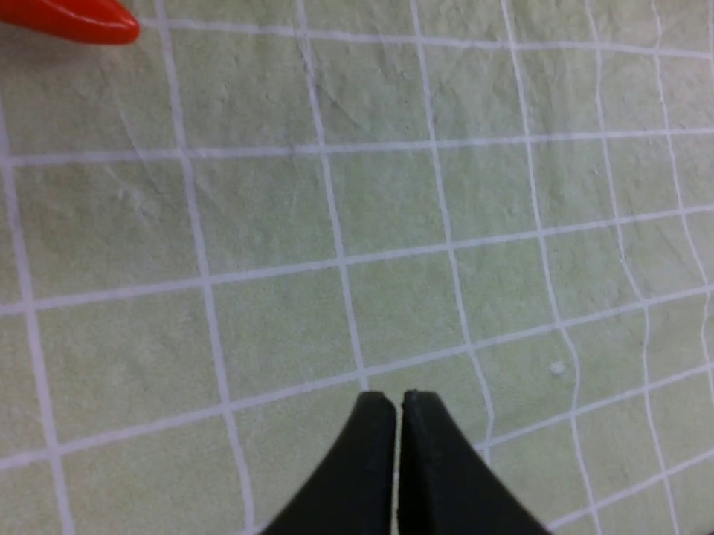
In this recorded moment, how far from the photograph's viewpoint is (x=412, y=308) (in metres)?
0.25

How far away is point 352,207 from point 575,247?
0.364 feet

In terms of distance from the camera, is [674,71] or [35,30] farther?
[674,71]

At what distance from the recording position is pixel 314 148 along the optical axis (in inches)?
9.16

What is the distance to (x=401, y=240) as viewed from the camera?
247 millimetres

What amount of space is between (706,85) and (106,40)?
0.30 meters

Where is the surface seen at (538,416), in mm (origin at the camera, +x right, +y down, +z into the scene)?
(74, 61, 270)

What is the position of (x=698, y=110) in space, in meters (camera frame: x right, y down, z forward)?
(0.178, -0.082, 0.346)

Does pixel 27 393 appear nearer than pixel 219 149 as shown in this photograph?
Yes

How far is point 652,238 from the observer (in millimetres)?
317

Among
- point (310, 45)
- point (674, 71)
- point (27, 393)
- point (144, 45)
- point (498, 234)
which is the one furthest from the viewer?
point (674, 71)

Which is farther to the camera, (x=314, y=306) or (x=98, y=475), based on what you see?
(x=314, y=306)

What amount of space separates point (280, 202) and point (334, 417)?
2.94 inches

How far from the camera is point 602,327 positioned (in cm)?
29.3

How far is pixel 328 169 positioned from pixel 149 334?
8.1 cm

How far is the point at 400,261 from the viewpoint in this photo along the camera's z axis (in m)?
0.25

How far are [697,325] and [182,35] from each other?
10.65 inches

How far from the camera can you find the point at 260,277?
219 millimetres

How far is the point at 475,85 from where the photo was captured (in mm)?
271

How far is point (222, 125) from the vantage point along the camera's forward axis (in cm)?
21.8

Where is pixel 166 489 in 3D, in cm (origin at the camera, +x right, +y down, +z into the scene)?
(-5.5, 6.5, 19.9)

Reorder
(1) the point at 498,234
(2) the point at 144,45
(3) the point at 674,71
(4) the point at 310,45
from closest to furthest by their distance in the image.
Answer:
1. (2) the point at 144,45
2. (4) the point at 310,45
3. (1) the point at 498,234
4. (3) the point at 674,71

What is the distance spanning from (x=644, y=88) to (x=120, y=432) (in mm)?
280
